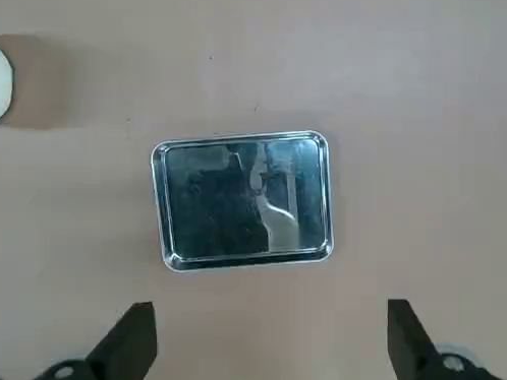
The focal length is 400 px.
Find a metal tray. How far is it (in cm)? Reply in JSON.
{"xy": [244, 199], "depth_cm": 61.1}
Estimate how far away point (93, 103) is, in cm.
59.3
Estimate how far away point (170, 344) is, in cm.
64.5
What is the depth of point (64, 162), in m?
0.603
